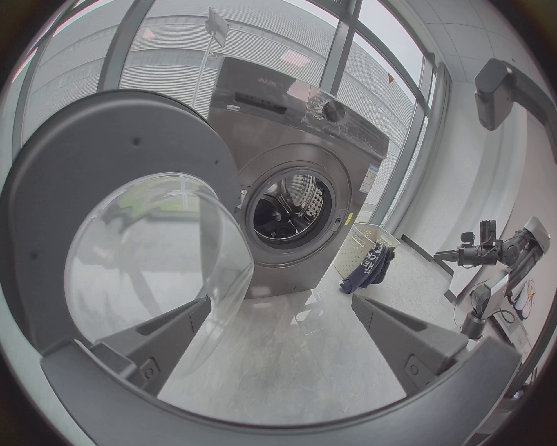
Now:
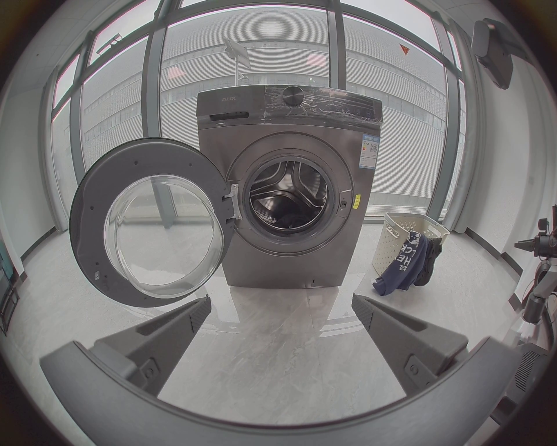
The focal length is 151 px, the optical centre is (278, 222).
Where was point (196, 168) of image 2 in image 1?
[221, 169]
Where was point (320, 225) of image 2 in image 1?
[314, 237]
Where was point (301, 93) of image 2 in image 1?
[342, 111]
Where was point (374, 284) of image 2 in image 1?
[341, 284]
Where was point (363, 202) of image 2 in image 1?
[352, 220]
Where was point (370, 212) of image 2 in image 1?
hidden
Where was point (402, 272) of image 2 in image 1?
[366, 275]
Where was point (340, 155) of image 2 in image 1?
[349, 178]
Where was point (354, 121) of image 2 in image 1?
[369, 152]
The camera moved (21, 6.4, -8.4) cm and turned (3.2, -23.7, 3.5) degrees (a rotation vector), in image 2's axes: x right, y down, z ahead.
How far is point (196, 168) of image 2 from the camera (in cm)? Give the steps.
In image 1: (221, 169)
Lens distortion: too large to triangulate
Estimated depth ~ 34.2 cm
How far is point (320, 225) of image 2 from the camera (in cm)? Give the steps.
In image 1: (314, 237)
Lens distortion: small
Without the rotation = (314, 237) rotated by (-3.2, 23.7, -3.5) degrees = (394, 245)
Parallax in x = 394 - 320 = 74 px
Pixels from centre = 394 - 278 = 116 px
Depth = (focal length * move right - pixels from centre * move ahead) / parallax = (151 * 21 - 116 * (-8.4)) / 74 = (3171 - (-974.4)) / 74 = 4145.4 / 74 = 56.0 cm
